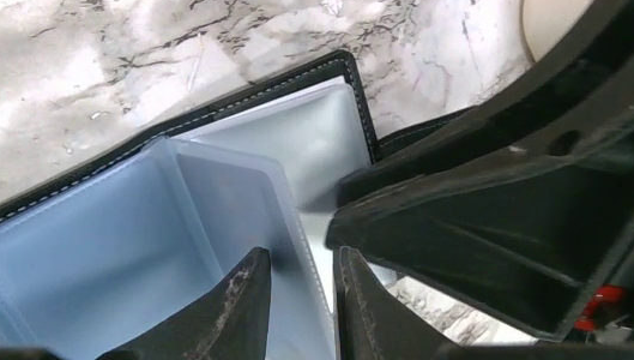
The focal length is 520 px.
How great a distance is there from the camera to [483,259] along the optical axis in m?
0.17

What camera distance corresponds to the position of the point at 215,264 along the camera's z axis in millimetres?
182

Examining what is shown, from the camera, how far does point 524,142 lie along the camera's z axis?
14.5 cm

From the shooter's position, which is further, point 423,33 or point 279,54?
point 423,33

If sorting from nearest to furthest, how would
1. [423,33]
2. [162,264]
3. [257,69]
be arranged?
[162,264] → [257,69] → [423,33]

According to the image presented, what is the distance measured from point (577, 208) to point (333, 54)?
11.6cm

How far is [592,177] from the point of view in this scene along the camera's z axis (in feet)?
0.46

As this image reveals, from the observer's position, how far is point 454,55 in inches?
11.02

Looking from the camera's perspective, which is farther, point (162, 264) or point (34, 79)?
point (162, 264)

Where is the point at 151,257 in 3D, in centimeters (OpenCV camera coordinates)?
(-5.4, 2.5, 16.9)

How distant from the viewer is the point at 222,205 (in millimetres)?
163

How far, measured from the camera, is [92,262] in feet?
0.52

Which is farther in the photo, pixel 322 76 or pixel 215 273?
pixel 322 76

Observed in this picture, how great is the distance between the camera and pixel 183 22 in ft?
0.58

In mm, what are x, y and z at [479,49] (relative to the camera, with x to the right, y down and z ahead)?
(93, -74, 296)

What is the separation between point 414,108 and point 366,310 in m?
0.18

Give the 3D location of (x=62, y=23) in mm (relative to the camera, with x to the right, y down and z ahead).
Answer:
(-73, -45, 151)

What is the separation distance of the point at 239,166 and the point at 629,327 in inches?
4.88

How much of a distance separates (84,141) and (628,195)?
155 millimetres

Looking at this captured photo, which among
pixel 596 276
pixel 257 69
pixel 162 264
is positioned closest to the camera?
pixel 596 276

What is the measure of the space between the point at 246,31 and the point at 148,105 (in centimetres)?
4.7

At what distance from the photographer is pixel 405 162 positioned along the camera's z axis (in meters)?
0.18
